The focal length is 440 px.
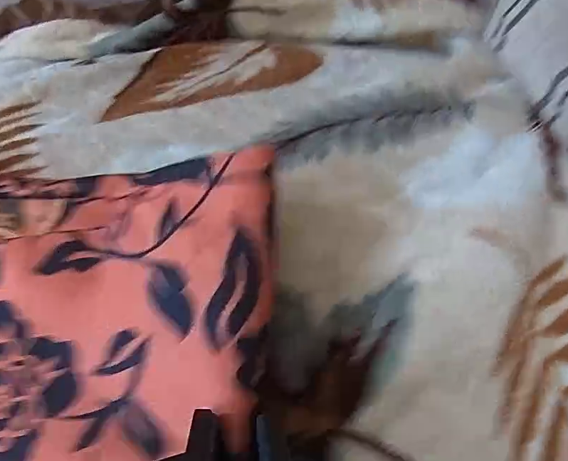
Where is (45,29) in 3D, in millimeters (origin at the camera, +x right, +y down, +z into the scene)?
(-201, -190, 319)

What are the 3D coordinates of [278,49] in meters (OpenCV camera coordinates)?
(-0.001, -0.149, 0.337)

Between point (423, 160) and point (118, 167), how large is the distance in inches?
7.12

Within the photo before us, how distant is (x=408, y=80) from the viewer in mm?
322

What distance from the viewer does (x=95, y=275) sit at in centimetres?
16.6

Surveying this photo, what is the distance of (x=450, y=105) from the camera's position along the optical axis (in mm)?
305

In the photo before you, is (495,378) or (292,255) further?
(292,255)

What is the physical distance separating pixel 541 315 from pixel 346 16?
274mm

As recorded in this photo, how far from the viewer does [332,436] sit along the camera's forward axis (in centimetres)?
14.9

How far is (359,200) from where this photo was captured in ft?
0.757

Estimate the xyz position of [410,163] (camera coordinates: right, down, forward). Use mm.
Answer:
(76, -42, 255)

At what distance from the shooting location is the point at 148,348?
143mm

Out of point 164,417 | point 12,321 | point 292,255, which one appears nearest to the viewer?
point 164,417

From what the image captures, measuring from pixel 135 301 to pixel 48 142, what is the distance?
160 millimetres

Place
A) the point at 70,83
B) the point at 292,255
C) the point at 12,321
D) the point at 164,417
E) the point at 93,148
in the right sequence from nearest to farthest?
the point at 164,417 < the point at 12,321 < the point at 292,255 < the point at 93,148 < the point at 70,83

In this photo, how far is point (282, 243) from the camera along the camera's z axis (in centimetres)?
20.8

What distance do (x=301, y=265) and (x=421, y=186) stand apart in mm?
92

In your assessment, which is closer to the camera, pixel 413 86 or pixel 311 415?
pixel 311 415

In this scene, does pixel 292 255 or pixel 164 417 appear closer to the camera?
pixel 164 417

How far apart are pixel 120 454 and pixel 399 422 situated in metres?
0.103

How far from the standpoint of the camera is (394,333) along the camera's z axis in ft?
0.564

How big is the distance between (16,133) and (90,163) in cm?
7.5

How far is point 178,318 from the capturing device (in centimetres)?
14.8
